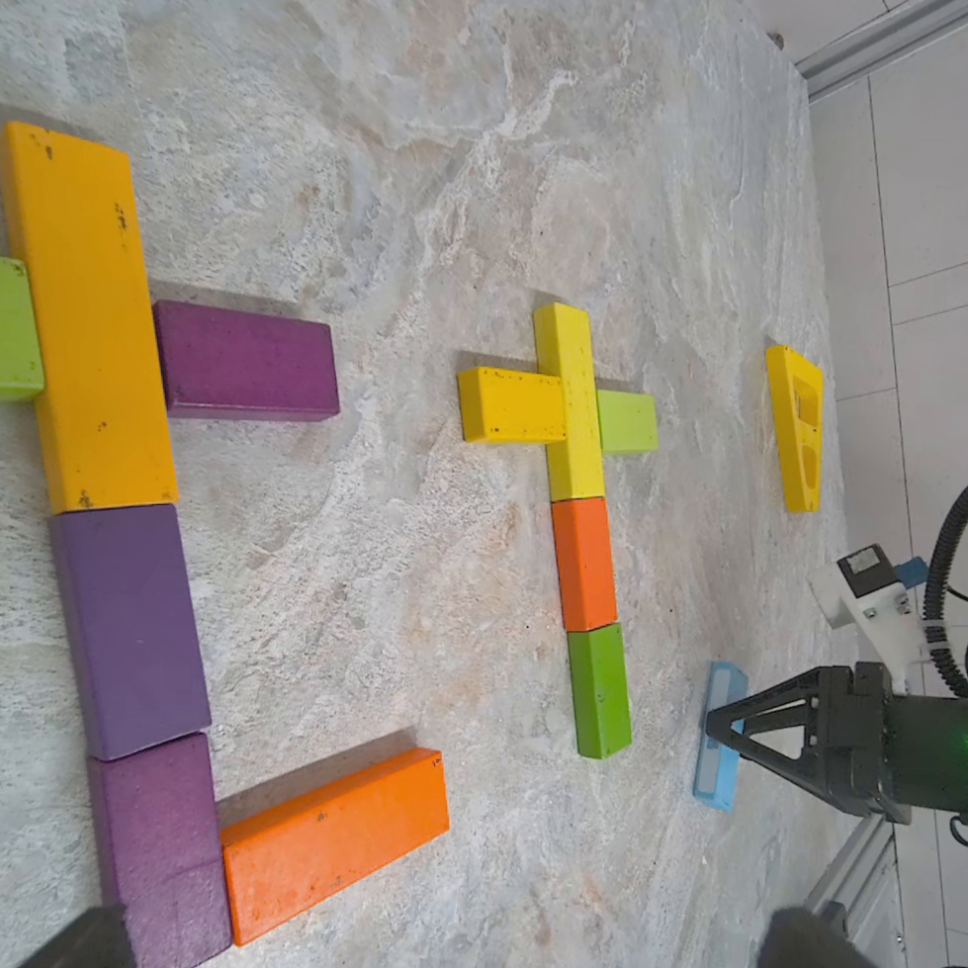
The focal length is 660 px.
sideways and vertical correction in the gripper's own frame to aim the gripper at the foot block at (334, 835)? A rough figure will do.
37 mm left / 83 mm down

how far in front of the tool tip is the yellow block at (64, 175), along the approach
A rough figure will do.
roughly 127 mm

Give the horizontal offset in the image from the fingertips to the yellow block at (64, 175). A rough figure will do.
97 mm left

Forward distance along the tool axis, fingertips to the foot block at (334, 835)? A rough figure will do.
roughly 89 mm

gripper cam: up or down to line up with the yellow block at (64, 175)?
up

